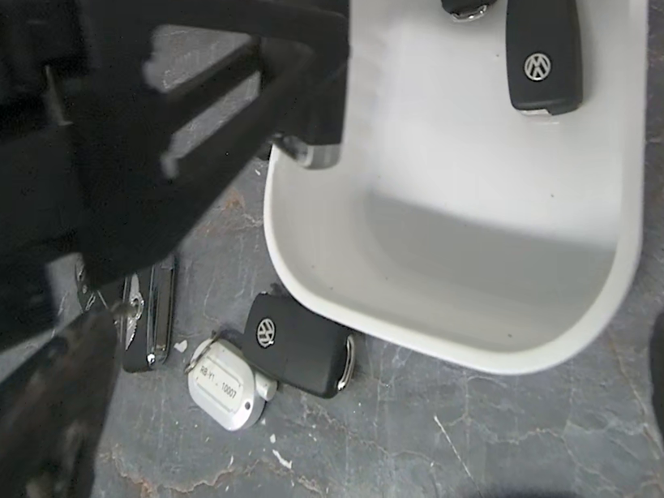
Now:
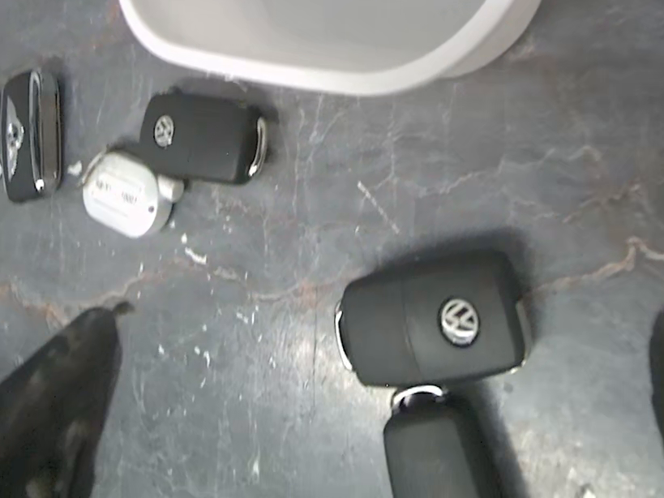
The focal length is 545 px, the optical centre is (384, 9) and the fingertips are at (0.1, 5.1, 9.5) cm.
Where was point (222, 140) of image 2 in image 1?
[316, 352]
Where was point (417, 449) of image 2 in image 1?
out of view
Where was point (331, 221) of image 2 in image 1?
[408, 450]
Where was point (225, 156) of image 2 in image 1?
[318, 367]
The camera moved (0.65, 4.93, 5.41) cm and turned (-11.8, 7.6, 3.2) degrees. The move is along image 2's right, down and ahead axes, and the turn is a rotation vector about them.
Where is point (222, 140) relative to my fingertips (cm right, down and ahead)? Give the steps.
Same point in image 1: (316, 352)
Lens distortion: small, but non-square pixels can throw off triangulation
Estimated depth: about 23.1 cm
Right of the camera: about -6.9 cm
Down from the camera: about 5.2 cm
Offset = (right, down, depth) - fingertips = (-6.9, 5.2, 23.1) - (0.1, 5.1, 9.5) = (-7.0, 0.1, 13.6) cm
If I closed now, would that point be between the fingertips? no
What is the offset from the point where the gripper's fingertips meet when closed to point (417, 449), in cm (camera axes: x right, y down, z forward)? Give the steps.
Same point in image 1: out of view, so can't triangulate
Estimated depth: about 17.3 cm
Right of the camera: about 1.0 cm
Down from the camera: about 13.1 cm
Offset = (right, down, depth) - fingertips = (1.0, 13.1, 17.3) - (0.1, 5.1, 9.5) = (0.9, 8.0, 7.8) cm
If I closed now, would that point be between the fingertips? no
